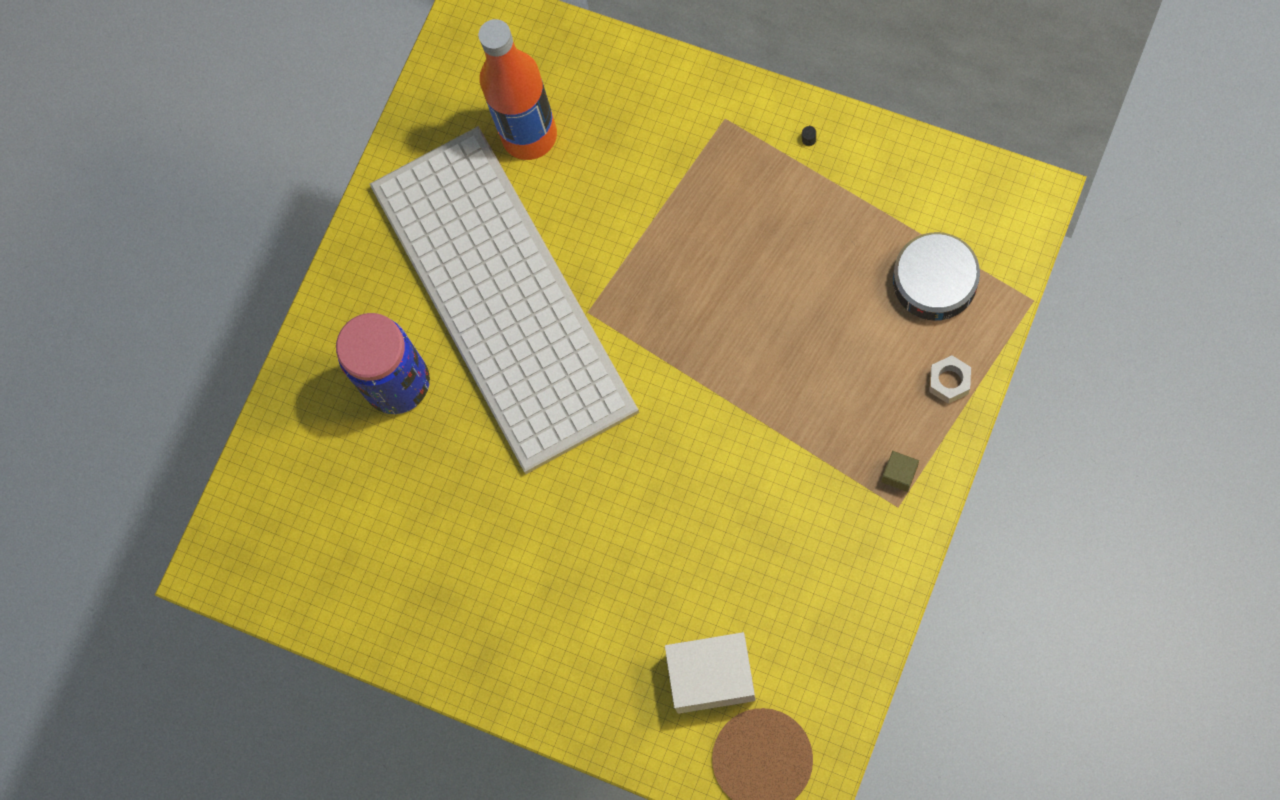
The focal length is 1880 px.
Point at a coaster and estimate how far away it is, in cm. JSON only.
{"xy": [762, 756], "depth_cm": 178.9}
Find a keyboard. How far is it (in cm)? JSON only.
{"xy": [504, 300], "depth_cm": 192.6}
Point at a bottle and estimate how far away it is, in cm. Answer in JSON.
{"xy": [515, 94], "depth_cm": 183.9}
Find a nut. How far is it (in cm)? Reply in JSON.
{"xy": [956, 368], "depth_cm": 186.6}
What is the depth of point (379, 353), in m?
1.797
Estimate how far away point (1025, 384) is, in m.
2.690
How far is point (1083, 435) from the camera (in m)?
2.663
